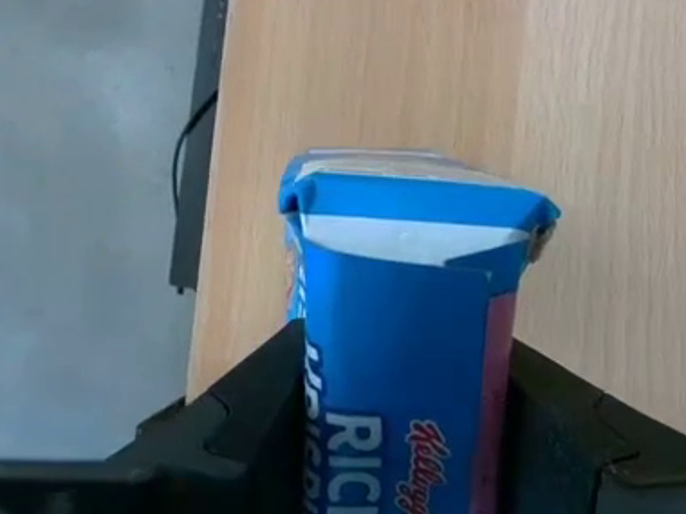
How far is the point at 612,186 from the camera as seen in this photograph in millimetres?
189

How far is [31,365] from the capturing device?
134.2 cm

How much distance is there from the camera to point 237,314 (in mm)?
212

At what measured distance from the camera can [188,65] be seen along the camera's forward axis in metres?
1.24

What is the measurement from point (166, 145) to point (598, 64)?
3.881 ft

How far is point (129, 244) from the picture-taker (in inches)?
50.62

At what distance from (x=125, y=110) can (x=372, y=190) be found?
133.1 centimetres

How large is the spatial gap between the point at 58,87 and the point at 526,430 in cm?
144.7

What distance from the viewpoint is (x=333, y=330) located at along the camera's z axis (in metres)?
0.07

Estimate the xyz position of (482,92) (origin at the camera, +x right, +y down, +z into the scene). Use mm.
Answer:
(47, -55, 194)

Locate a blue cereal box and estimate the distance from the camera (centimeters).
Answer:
(401, 330), 6.9 centimeters

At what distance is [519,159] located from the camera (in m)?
0.19

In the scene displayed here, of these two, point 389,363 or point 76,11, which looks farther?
point 76,11

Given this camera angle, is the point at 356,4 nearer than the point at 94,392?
Yes

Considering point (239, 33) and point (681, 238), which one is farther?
point (239, 33)

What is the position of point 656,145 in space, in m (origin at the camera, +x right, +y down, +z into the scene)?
(0.100, -0.036, 0.186)

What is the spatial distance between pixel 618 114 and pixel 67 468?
0.19 meters

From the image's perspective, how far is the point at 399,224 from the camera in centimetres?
7.0
